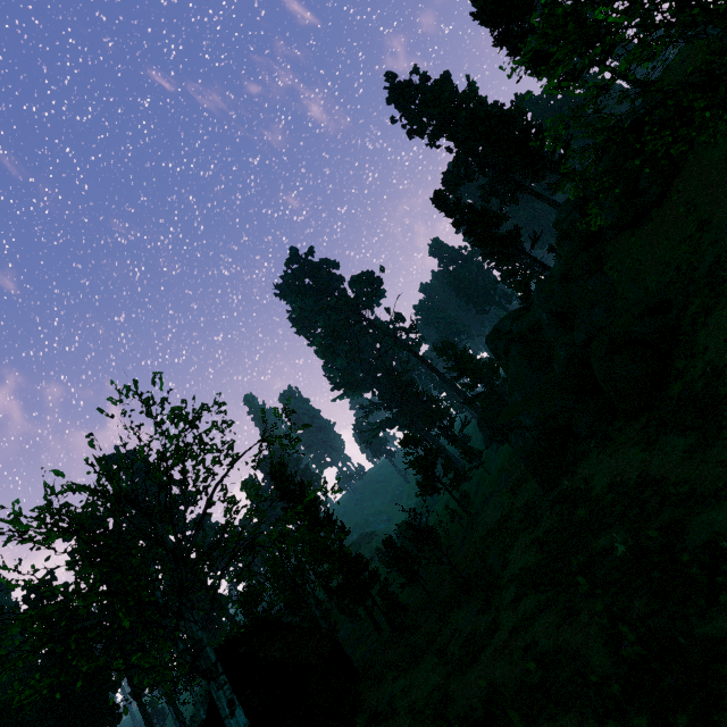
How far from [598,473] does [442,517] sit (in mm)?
51723

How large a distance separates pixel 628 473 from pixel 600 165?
820 inches

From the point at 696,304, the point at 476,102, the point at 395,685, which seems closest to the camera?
the point at 696,304

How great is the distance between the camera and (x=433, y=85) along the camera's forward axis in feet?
189

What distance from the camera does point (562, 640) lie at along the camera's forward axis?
9.35 m

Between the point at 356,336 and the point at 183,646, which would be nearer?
the point at 183,646

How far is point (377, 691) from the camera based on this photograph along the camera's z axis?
21.9 metres

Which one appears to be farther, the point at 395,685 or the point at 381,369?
the point at 381,369

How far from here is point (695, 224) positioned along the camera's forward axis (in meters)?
18.8

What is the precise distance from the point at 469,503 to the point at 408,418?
19.7 m

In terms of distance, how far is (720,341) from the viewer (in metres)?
13.3

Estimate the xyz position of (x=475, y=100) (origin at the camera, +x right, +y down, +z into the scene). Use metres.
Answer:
(16.30, -38.32, 52.97)

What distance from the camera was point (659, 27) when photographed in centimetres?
788

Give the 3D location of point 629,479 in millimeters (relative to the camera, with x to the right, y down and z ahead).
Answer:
(10065, 4399, 13734)

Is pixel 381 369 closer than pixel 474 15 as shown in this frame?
No

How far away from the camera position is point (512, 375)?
35.2 meters

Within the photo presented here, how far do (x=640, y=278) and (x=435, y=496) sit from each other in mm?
62253

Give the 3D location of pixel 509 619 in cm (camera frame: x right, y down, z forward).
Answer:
(534, 936, 1329)

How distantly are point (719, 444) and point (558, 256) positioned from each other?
2482 centimetres

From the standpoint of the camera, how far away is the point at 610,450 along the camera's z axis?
17984 mm

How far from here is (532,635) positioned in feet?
35.4

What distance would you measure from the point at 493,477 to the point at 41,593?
72.1m

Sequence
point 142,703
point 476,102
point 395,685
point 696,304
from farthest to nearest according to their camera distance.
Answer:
point 142,703 > point 476,102 > point 395,685 > point 696,304
